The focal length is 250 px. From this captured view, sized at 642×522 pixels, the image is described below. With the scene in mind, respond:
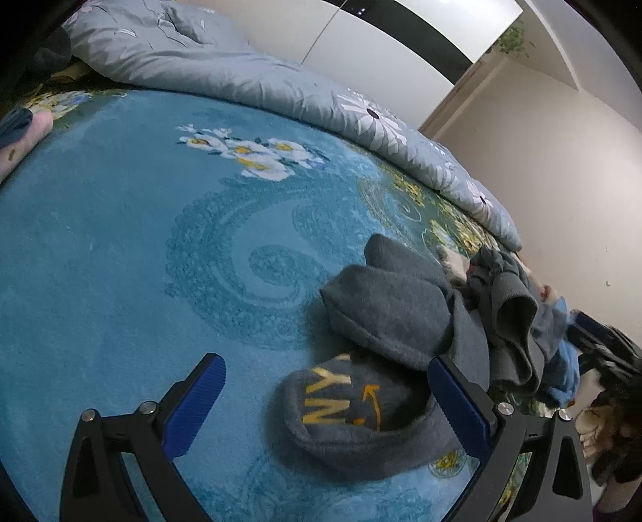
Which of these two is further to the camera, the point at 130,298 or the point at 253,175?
the point at 253,175

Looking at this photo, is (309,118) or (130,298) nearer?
(130,298)

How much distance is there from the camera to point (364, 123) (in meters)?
0.465

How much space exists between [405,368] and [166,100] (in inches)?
20.57

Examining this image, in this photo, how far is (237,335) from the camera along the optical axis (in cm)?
15.3

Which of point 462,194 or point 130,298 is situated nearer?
point 130,298

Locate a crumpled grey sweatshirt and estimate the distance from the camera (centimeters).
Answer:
(393, 313), 15.3 centimeters

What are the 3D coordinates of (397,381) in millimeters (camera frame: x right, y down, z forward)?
(47, 62, 145)

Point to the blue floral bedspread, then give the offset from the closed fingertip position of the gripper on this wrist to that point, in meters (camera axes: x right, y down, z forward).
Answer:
(120, 249), offset (-0.154, -0.061, 0.009)

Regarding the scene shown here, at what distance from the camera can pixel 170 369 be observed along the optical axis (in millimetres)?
119

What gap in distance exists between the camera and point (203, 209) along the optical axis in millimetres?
200

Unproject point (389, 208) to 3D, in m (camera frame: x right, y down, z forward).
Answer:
(0.106, -0.123, 0.380)

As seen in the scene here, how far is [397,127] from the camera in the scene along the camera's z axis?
53.0cm

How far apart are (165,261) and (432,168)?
630 millimetres

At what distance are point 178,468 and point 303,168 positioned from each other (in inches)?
14.27

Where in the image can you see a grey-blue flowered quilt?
[225,68]

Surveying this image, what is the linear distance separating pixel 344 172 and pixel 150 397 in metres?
0.394

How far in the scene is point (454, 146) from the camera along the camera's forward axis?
2.473 m

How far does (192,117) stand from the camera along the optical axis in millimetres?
285

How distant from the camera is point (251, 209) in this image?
0.230m
